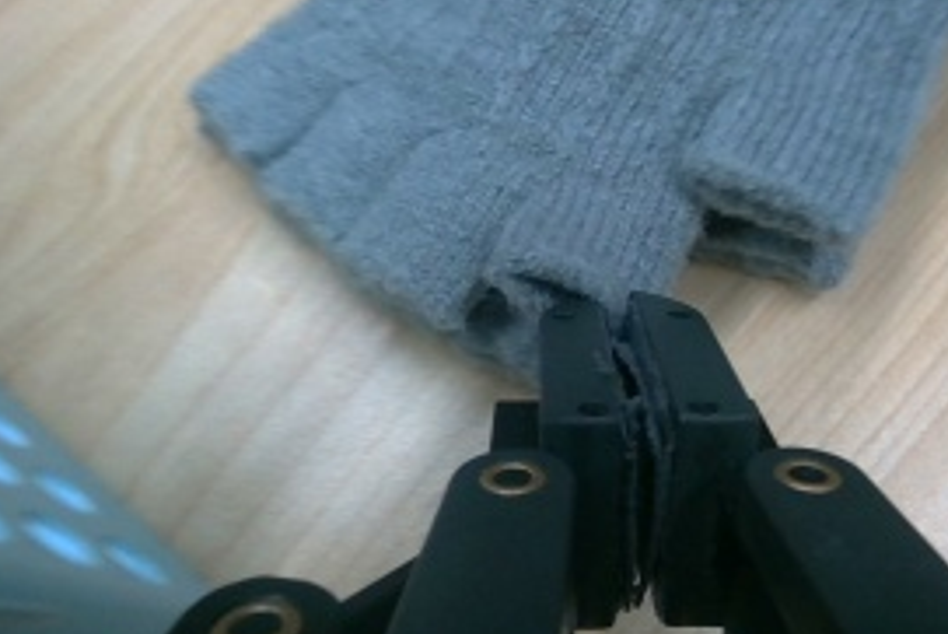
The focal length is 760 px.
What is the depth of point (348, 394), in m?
0.13
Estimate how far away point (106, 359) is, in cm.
13.3
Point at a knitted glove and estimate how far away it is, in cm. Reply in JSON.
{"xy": [498, 117], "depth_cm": 13.5}
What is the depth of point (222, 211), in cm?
14.3
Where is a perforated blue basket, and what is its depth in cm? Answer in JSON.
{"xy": [5, 590], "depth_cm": 6.3}
